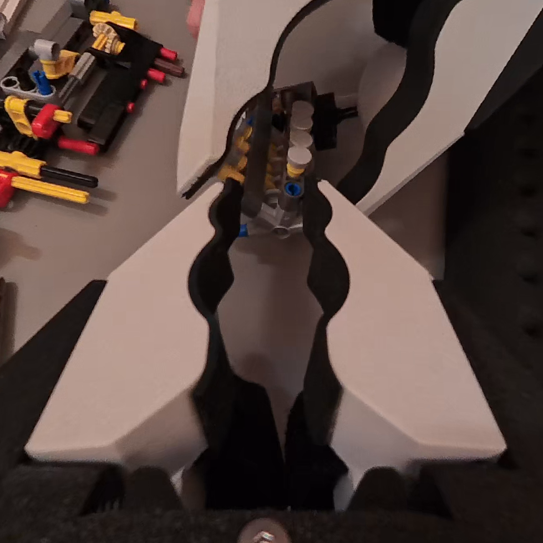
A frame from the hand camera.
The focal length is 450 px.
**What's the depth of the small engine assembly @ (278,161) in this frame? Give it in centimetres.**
15.1 cm.

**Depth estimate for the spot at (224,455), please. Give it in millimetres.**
153 mm.

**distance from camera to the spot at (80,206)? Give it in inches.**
7.3 in.

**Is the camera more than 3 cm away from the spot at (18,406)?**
Yes.

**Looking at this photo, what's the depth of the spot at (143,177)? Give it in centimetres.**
19.4 cm.

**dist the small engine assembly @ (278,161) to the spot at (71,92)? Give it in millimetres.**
115 mm.

